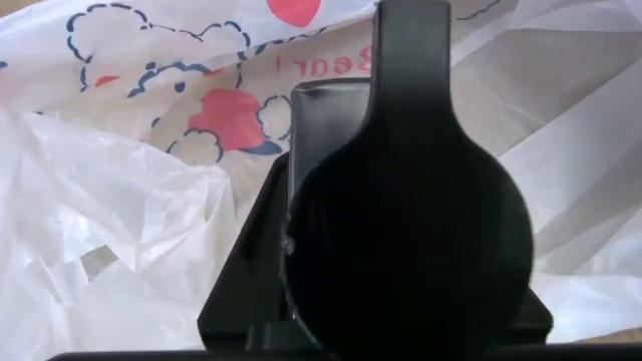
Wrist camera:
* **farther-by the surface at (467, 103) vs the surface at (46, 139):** 5.1 cm
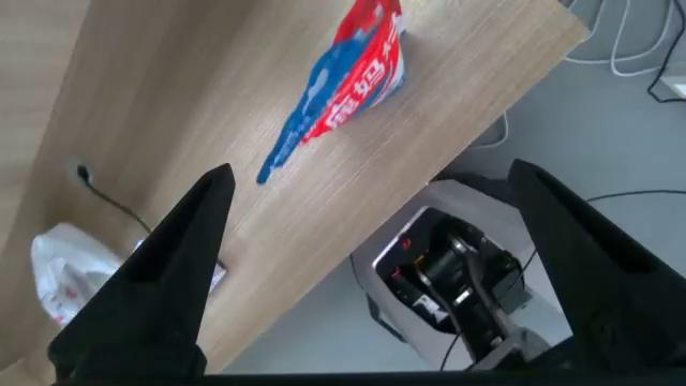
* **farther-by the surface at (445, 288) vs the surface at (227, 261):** 47.0 cm
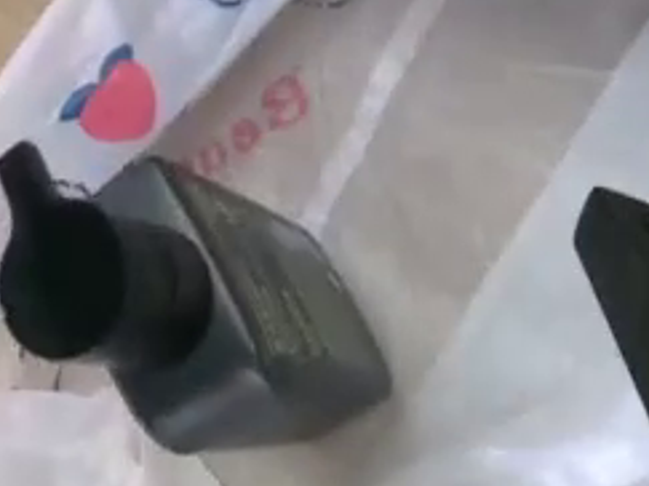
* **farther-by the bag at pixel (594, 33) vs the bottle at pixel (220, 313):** 8.2 cm
